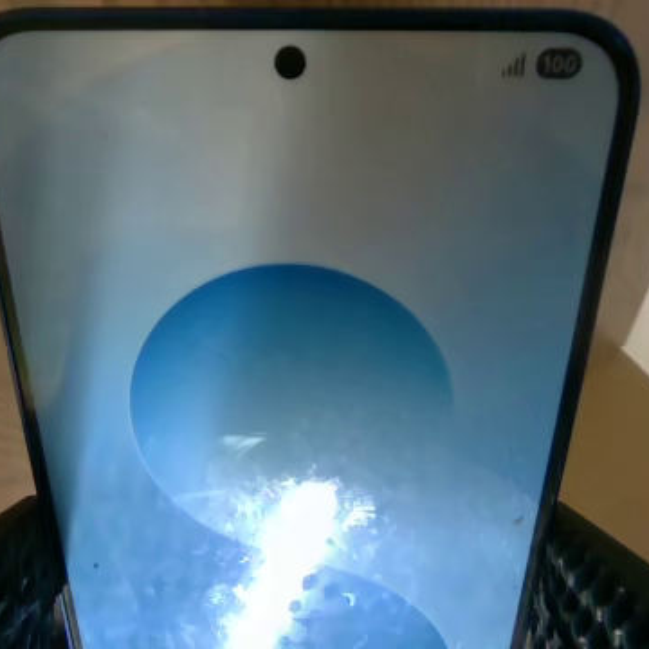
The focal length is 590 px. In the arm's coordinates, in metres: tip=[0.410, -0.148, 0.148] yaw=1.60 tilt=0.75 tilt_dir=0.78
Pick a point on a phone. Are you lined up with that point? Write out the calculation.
Phone: at (298, 190)
Spot straight below the gripper: (294, 532)
Gap right in the picture ~ 0.014 m
Gap up in the picture ~ 0.049 m
Picture right, in the arm's axes = (cos(yaw), sin(yaw)) = (cos(1.60), sin(1.60)) = (-0.029, 1.000)
Picture up, in the arm's axes = (-sin(yaw), cos(yaw)) = (-1.000, -0.029)
Move = gap right * picture right + gap up * picture up = 0.014 * (-0.029, 1.000) + 0.049 * (-1.000, -0.029) = (-0.049, 0.013) m
Goal = tip + move = (0.410, -0.148) + (-0.049, 0.013) = (0.361, -0.135) m
Distance to move = sqrt((-0.049)**2 + 0.013**2) = 0.051 m
Lined up (within 0.02 m)? 0.051 >= 0.02, so no
